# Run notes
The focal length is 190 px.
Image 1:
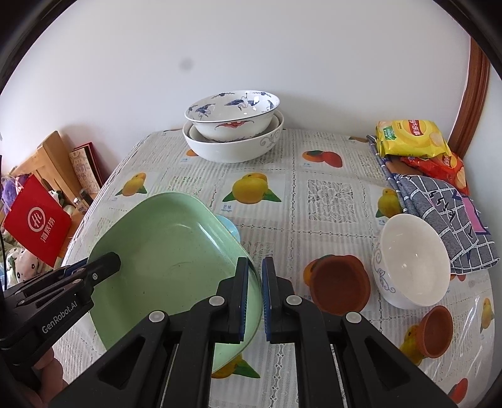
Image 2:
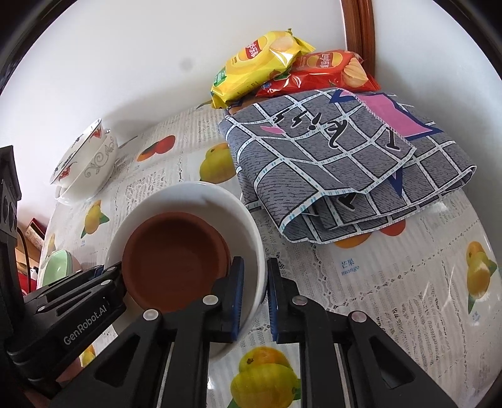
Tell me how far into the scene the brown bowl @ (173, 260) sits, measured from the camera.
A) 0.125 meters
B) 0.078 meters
A)
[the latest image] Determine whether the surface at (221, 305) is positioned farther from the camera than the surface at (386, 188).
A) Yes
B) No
B)
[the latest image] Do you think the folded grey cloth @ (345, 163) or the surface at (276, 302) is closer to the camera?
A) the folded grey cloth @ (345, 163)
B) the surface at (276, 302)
B)
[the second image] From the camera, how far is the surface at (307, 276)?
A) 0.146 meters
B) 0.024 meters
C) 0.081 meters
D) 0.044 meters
A)
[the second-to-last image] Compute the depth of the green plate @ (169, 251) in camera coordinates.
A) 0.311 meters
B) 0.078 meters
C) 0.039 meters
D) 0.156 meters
D)
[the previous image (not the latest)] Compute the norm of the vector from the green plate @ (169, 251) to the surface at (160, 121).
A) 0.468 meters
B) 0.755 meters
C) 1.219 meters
A)
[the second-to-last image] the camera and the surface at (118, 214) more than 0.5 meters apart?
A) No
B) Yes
A)
